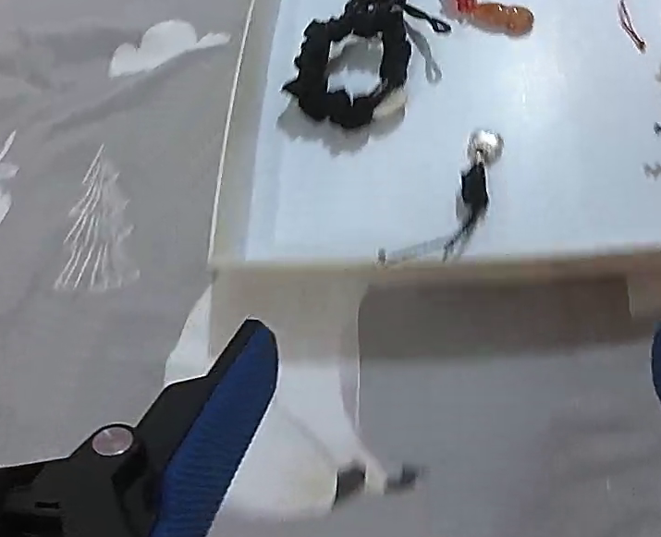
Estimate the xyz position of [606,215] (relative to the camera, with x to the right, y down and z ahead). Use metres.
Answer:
(0.122, -0.022, 0.233)

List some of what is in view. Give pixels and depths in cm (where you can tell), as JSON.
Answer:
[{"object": "black cord charm", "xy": [476, 191]}, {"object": "white tray", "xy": [240, 145], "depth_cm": 25.5}, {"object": "bench", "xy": [28, 293], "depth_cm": 27.4}]

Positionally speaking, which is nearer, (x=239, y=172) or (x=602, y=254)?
(x=602, y=254)

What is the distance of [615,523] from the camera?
189 millimetres

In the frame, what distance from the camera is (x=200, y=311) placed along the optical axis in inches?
9.98

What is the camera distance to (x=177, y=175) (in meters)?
0.281

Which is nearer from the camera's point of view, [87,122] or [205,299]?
[205,299]

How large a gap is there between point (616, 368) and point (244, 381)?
0.539 ft

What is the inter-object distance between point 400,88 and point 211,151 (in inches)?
3.95

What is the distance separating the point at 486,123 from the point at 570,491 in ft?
0.564

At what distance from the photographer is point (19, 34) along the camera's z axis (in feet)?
1.155

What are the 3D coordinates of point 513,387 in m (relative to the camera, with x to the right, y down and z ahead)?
(0.071, 0.049, 0.217)

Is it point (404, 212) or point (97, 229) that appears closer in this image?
point (404, 212)

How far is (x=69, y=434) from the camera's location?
0.244 m

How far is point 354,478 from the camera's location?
0.712 feet

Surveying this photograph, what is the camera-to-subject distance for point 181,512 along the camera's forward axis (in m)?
0.083

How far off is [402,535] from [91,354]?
0.523ft

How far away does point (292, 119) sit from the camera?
0.280 metres
